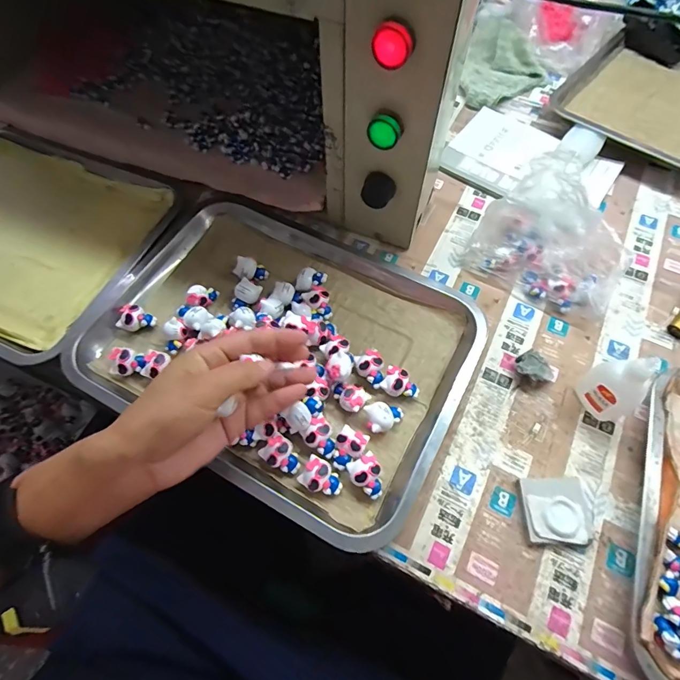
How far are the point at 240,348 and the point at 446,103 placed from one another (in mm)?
312

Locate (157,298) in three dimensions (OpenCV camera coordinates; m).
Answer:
(-0.192, -0.044, 0.446)

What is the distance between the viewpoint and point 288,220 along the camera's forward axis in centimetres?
48.5

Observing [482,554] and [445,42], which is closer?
[445,42]

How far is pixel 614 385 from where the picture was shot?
35.2 cm

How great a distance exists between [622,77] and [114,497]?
798 millimetres

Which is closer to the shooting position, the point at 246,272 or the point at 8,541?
the point at 8,541

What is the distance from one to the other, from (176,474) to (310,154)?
1.337 ft

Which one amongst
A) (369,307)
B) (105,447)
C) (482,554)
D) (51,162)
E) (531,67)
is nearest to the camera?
(105,447)

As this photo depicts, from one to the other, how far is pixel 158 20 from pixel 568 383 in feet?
2.360

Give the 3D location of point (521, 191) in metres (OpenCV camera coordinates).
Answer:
(0.184, -0.151, 0.428)

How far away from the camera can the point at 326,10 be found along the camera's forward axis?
11.96 inches

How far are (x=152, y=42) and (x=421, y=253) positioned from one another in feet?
1.752

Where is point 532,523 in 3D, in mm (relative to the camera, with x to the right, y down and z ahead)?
(153, 146, 335)

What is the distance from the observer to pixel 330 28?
31.5cm

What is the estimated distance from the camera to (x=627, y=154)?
0.529 m

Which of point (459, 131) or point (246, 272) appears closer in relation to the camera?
point (246, 272)

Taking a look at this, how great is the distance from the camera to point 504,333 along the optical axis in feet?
1.404

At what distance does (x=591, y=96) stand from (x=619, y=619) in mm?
622

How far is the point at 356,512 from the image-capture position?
344 mm

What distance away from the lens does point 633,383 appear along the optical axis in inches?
13.24

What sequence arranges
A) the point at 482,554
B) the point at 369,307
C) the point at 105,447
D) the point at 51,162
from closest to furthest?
the point at 105,447 < the point at 482,554 < the point at 369,307 < the point at 51,162

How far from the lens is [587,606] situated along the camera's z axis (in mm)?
321
